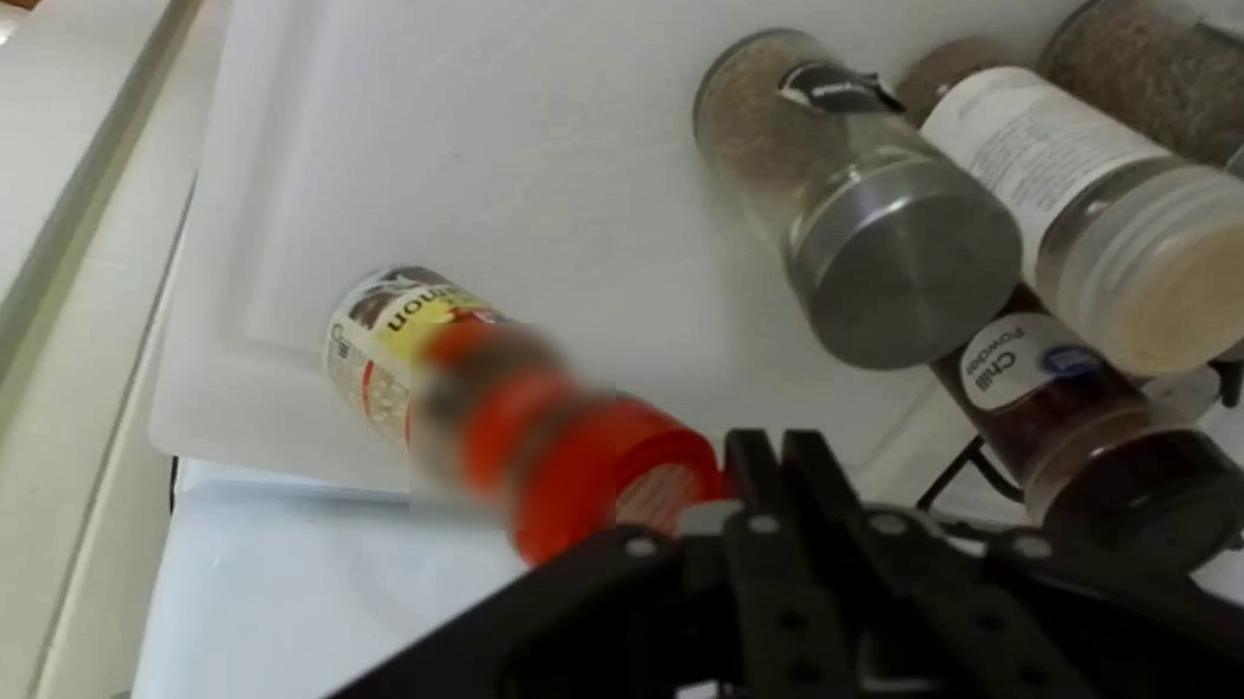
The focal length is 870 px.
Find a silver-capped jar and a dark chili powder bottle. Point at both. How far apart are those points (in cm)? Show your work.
Silver-capped jar: at (856, 205), depth ~ 16.9 cm
Dark chili powder bottle: at (1081, 431), depth ~ 23.3 cm
Offset in the image plane ~ 9.1 cm
Depth offset = 23.3 - 16.9 = 6.4 cm
Distance = sqrt(offset in the image plane**2 + depth offset**2) = sqrt(9.1**2 + 6.4**2) = 11.1 cm
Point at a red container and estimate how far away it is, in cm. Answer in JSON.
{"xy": [607, 478], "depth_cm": 16.7}
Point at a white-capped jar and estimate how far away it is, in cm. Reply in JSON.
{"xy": [1142, 241], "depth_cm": 17.8}
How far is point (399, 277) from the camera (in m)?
0.252
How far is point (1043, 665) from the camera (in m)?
0.091
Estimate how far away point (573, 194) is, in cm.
25.2
